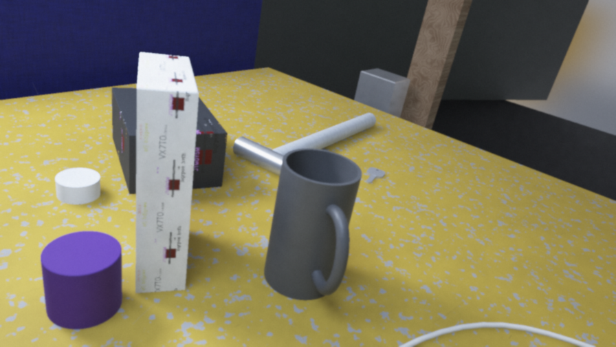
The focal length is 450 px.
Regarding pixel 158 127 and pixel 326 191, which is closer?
pixel 158 127

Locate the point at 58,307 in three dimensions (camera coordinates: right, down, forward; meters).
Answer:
(-0.171, 0.092, 0.312)

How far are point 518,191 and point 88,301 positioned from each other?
59.3 centimetres

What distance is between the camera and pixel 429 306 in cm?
40.9

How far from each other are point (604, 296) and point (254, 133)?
1.602ft

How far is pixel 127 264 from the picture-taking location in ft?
1.28

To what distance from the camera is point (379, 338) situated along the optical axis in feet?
1.20

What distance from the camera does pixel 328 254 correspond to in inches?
14.65

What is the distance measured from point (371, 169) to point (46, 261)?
1.434 feet

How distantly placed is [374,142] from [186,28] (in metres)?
0.46

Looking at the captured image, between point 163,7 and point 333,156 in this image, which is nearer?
point 333,156

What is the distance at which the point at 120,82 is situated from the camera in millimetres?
844

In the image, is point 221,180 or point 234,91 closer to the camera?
point 221,180

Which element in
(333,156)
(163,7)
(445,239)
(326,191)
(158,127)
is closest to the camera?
(158,127)

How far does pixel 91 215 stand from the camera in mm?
441

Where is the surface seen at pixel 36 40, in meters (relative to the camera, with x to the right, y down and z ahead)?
(-0.419, -0.206, 0.701)

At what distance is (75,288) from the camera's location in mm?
304

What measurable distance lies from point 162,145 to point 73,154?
295mm

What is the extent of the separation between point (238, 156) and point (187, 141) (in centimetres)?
30.3

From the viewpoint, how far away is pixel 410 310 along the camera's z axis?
1.315 ft

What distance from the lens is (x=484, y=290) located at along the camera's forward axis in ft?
1.46

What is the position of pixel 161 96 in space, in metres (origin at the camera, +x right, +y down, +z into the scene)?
(-0.094, -0.050, 0.293)

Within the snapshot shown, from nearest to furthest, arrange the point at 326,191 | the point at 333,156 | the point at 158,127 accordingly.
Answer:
1. the point at 158,127
2. the point at 326,191
3. the point at 333,156
